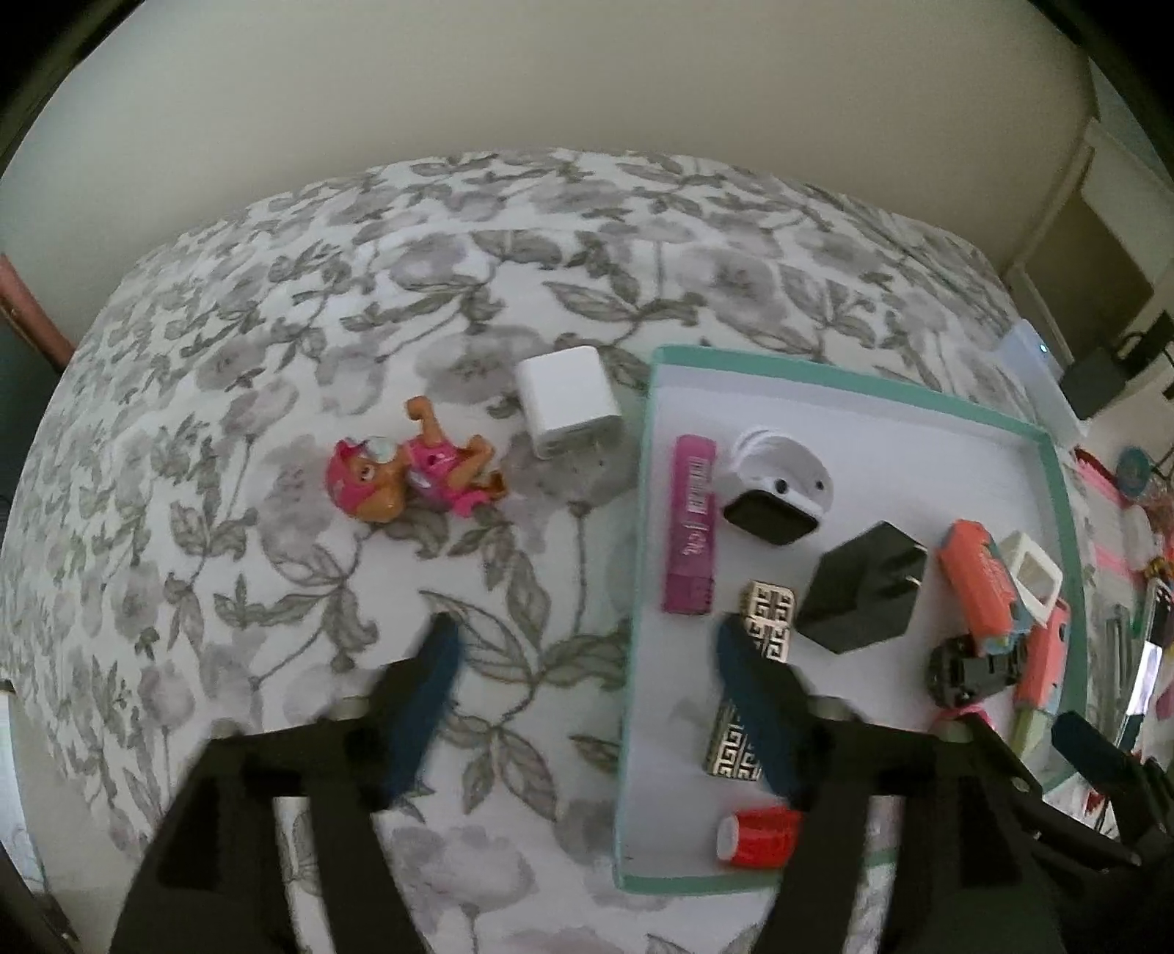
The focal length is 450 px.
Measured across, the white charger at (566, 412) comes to 4.1 cm.
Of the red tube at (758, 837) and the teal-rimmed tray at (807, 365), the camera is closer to the red tube.
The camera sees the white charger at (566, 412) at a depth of 19.7 cm.
